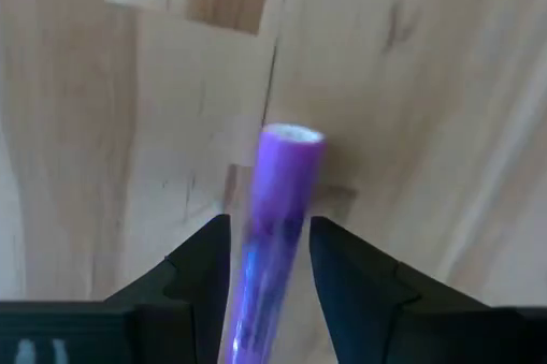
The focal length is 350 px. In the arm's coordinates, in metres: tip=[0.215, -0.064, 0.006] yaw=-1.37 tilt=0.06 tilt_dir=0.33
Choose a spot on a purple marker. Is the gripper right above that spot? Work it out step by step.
Purple marker: at (282, 182)
Going straight down, the gripper lands at: (275, 231)
Error right in the picture ≈ 0.002 m
Error up in the picture ≈ 0.018 m
Picture right, in the arm's axes = (cos(yaw), sin(yaw)) = (cos(-1.37), sin(-1.37)) = (0.199, -0.980)
Picture up, in the arm's axes = (-sin(yaw), cos(yaw)) = (0.980, 0.199)
Move = error right × picture right + error up × picture up = 0.002 × (0.199, -0.980) + 0.018 × (0.980, 0.199) = (0.018, 0.002) m
Target = tip + move = (0.215, -0.064) + (0.018, 0.002) = (0.233, -0.062) m
Length of the move = √(0.018² + 0.002²) = 0.018 m
Lined up (within 0.02 m)? 0.018 < 0.02, so yes
